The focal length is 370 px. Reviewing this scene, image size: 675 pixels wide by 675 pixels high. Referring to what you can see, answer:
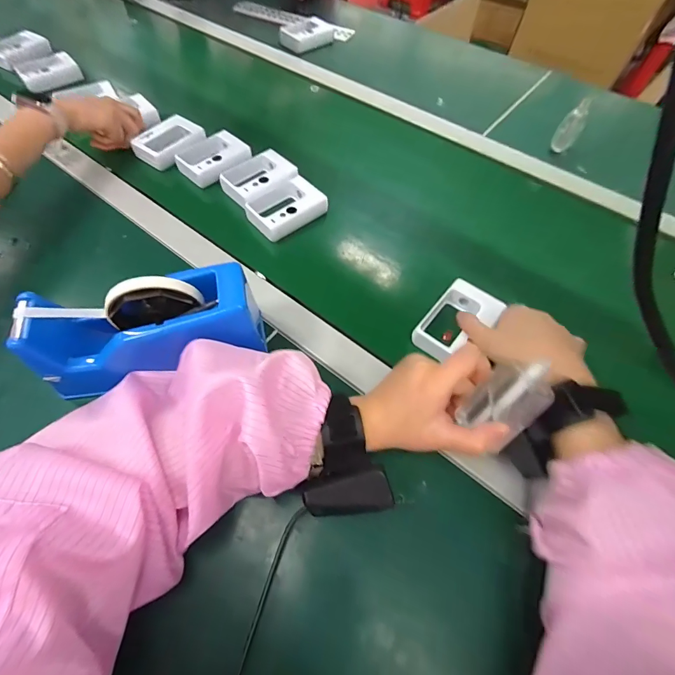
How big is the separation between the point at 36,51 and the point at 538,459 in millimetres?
1071

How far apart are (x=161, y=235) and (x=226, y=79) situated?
36.10 inches

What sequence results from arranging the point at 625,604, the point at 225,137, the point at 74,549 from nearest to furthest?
the point at 74,549 < the point at 625,604 < the point at 225,137

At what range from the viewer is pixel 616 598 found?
0.228 meters

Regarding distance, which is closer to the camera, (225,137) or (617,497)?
(617,497)

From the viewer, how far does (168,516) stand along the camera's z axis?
0.847 ft

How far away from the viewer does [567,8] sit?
1680 mm

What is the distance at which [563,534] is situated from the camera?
0.887 ft

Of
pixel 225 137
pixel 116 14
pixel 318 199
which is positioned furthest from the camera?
pixel 116 14

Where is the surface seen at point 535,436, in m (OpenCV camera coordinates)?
(0.157, 0.079, 0.305)

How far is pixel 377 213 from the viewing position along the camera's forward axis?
118.0cm

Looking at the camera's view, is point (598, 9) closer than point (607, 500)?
No

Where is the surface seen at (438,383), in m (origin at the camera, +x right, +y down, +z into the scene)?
(0.072, 0.034, 0.275)

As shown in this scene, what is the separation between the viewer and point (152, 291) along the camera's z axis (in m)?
0.298

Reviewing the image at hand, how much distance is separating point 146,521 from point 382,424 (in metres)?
0.181

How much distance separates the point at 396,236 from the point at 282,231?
30.29 inches

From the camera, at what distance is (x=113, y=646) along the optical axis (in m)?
0.233

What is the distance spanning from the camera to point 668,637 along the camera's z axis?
21.9cm

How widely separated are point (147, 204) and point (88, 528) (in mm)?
430

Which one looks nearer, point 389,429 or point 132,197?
point 389,429

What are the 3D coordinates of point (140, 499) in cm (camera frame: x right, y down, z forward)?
(-12.8, 10.5, 23.3)

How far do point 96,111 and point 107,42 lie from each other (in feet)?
2.702

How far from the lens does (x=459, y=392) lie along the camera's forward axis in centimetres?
31.2
